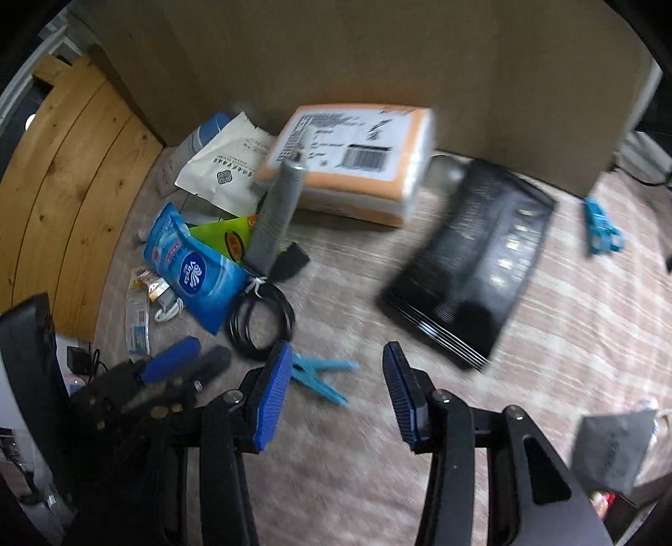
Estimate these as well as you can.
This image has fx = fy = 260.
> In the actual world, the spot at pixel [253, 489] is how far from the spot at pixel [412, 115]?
30.9 centimeters.
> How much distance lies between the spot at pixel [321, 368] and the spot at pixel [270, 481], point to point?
11.0 centimeters.
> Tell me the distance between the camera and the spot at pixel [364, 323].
16.7 centimeters.
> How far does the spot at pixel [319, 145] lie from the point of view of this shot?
15.4 centimeters.
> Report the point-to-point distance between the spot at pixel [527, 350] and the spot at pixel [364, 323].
11.4 centimeters.
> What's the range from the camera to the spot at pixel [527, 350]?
13.3 centimeters.
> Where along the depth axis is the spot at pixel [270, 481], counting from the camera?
15.3 centimeters.
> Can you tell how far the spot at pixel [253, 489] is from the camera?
15.4 centimeters.
